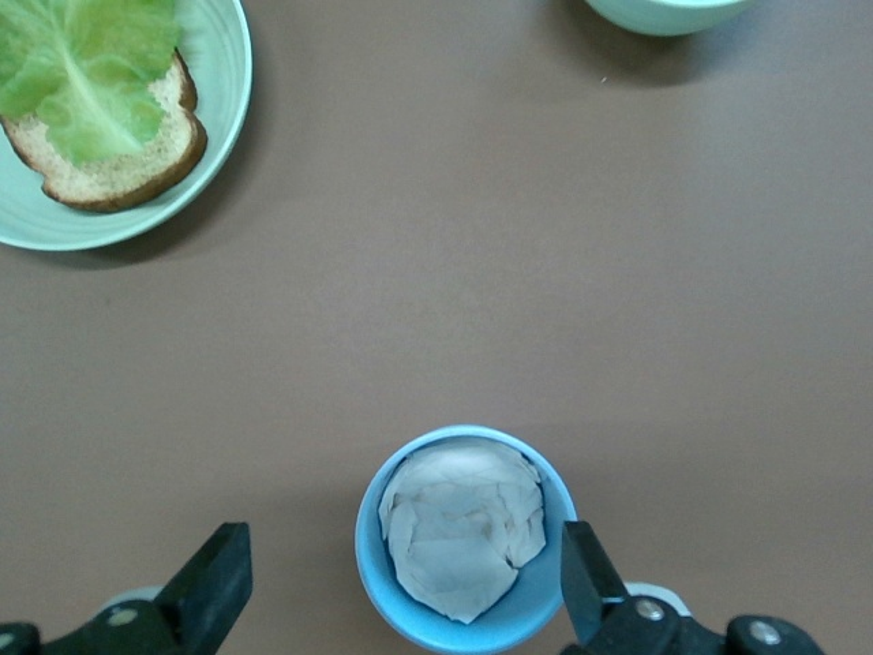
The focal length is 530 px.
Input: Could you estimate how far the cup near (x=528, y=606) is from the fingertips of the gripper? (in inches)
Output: About 2.7in.
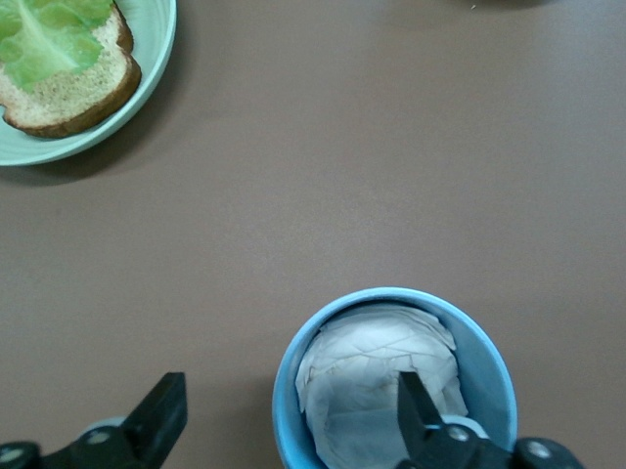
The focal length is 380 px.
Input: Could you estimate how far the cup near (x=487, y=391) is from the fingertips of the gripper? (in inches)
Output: About 3.4in.
